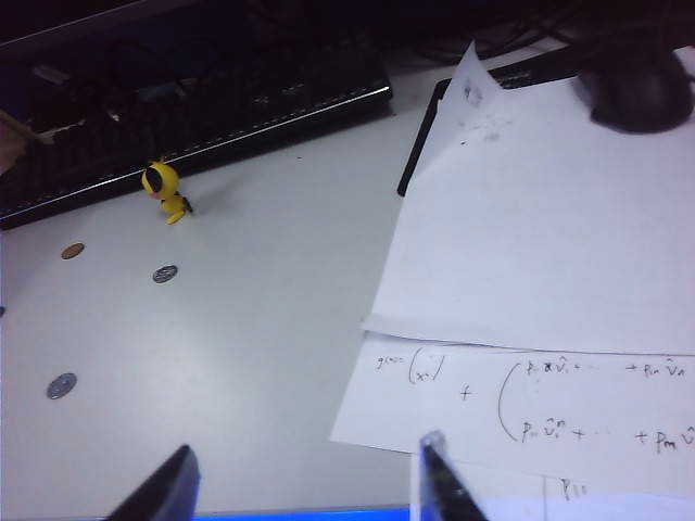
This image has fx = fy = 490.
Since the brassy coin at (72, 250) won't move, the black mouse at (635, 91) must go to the left in the image to meet it.
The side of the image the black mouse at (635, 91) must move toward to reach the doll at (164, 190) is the left.
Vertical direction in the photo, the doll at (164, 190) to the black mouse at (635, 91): up.
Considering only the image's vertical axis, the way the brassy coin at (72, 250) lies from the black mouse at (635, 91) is down.
